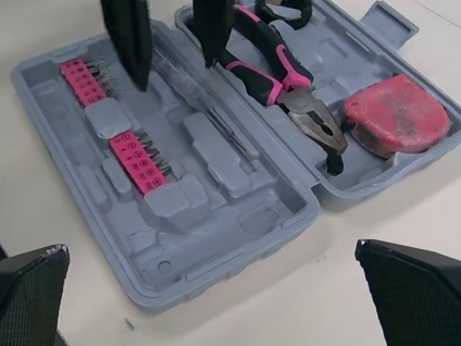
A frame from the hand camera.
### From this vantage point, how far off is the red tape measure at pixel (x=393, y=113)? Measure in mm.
In camera coordinates, the red tape measure at pixel (x=393, y=113) has a depth of 276 millimeters.

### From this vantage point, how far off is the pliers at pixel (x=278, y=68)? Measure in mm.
In camera coordinates, the pliers at pixel (x=278, y=68) has a depth of 304 millimeters.

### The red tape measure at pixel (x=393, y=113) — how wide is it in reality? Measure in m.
A gripper closing on the red tape measure at pixel (x=393, y=113) needs an opening of about 0.061 meters.

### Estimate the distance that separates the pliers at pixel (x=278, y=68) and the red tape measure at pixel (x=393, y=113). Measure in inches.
The straight-line distance between the pliers at pixel (x=278, y=68) and the red tape measure at pixel (x=393, y=113) is 3.3 inches.

